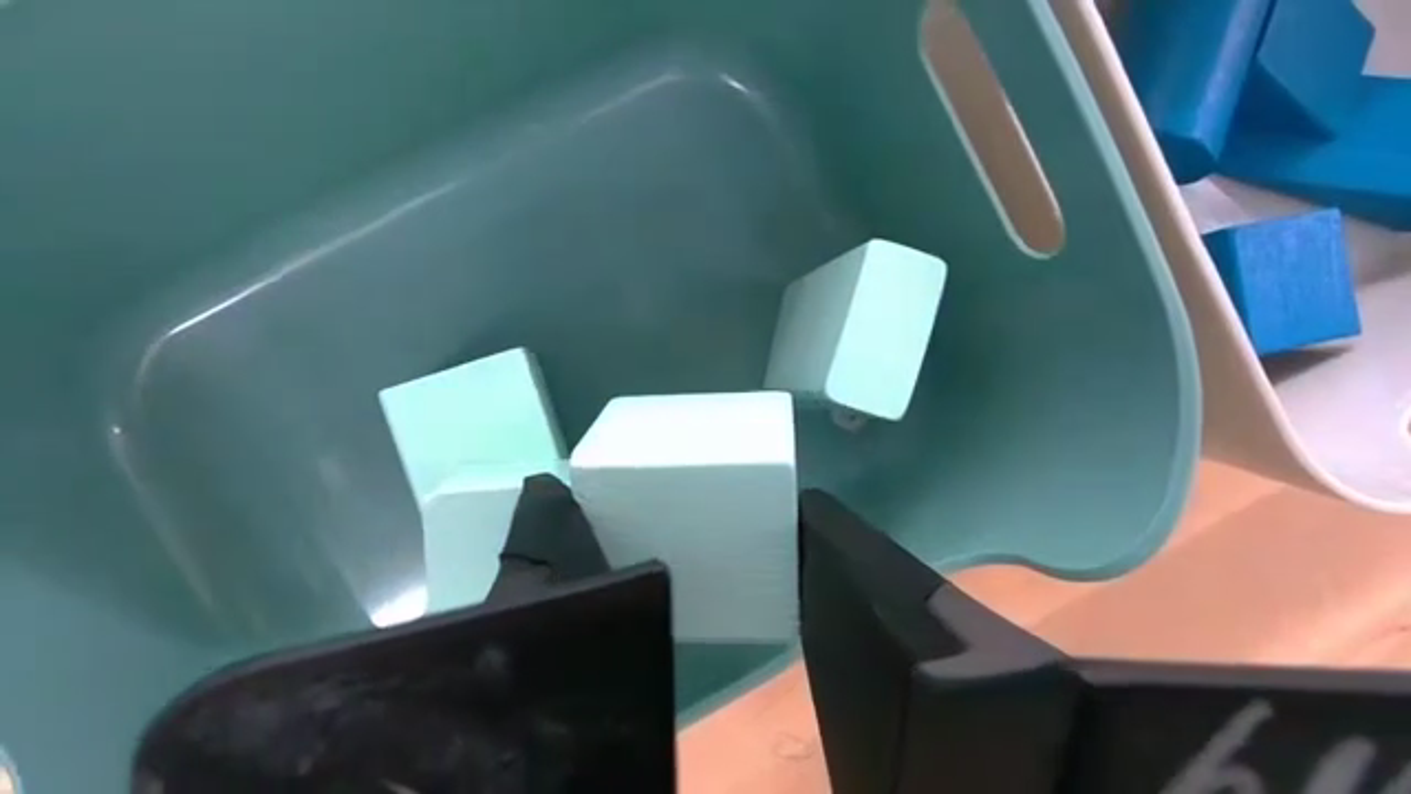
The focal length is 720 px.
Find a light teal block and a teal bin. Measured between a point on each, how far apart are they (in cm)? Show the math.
Light teal block: at (860, 307), depth ≈ 12.1 cm
Teal bin: at (345, 195), depth ≈ 16.2 cm
Difference in the image plane ≈ 11.3 cm
Depth difference = 16.2 − 12.1 = 4.1 cm
Straight-line distance = √(difference in the image plane² + depth difference²) = √(11.3² + 4.1²) = 12.0 cm
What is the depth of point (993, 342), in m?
0.151
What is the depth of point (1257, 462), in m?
0.121
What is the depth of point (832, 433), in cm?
18.2
